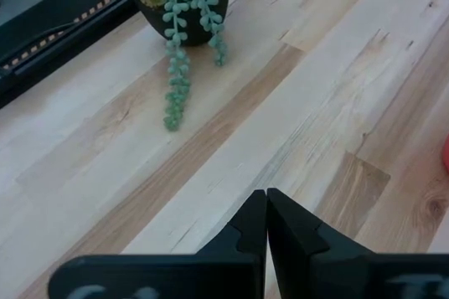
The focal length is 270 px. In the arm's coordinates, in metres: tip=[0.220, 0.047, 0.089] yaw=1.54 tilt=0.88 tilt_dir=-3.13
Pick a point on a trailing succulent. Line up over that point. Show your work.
Trailing succulent: at (212, 19)
Spot straight below the gripper: (261, 252)
Error right in the image ≈ -0.039 m
Error up in the image ≈ 0.204 m
Image right, in the arm's axes = (cos(yaw), sin(yaw)) = (cos(1.54), sin(1.54)) = (0.031, 1.000)
Image up, in the arm's axes = (-sin(yaw), cos(yaw)) = (-1.000, 0.031)
Move = error right × image right + error up × image up = -0.039 × (0.031, 1.000) + 0.204 × (-1.000, 0.031) = (-0.205, -0.033) m
Target = tip + move = (0.220, 0.047) + (-0.205, -0.033) = (0.015, 0.014) m
Length of the move = √((-0.205)² + (-0.033)²) = 0.208 m
Already lined up (within 0.02 m)? 0.208 ≥ 0.02, so no
